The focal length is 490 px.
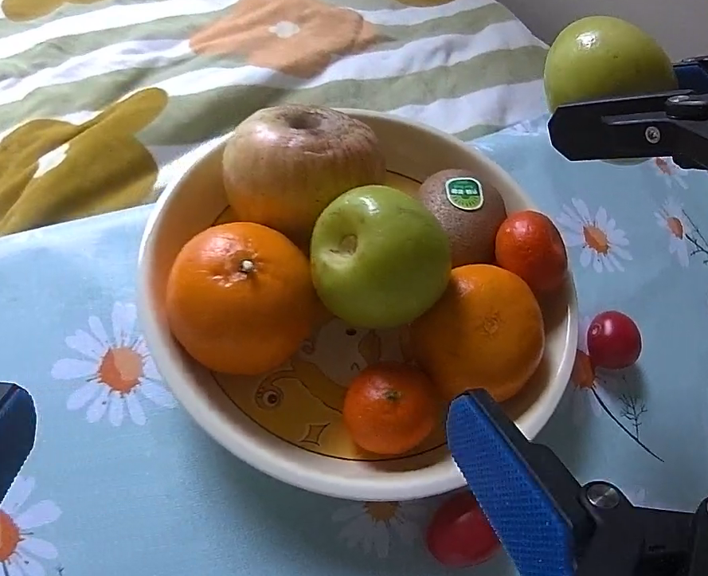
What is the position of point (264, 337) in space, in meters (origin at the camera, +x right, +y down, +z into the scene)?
(-0.032, 0.018, 0.174)

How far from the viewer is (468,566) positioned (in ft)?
0.56

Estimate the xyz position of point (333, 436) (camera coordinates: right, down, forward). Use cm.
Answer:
(-0.7, 6.1, 19.6)

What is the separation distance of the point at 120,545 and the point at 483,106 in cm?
64.0

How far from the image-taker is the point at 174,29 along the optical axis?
65.1 centimetres

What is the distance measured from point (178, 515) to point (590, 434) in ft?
0.65

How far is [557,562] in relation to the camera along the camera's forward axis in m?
0.07

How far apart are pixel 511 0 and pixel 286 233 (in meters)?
1.06

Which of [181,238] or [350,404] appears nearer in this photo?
[350,404]

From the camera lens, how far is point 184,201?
0.21 m

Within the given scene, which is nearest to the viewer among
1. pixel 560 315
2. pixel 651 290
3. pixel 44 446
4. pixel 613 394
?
pixel 44 446

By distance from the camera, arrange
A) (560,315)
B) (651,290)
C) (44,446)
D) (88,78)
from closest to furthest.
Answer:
(44,446) < (560,315) < (651,290) < (88,78)

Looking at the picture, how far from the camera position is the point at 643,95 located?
0.12m

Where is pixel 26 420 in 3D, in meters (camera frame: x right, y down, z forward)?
(-0.072, 0.032, 0.091)

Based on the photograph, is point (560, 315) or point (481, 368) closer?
point (481, 368)

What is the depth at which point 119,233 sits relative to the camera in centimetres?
23.6

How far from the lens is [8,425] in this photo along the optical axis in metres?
0.08

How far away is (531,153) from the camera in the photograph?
1.083ft

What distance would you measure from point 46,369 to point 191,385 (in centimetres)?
8.3

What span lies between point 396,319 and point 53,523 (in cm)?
16.0

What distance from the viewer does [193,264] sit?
0.568 feet

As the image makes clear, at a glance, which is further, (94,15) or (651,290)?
(94,15)

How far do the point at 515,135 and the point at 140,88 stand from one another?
0.48 meters
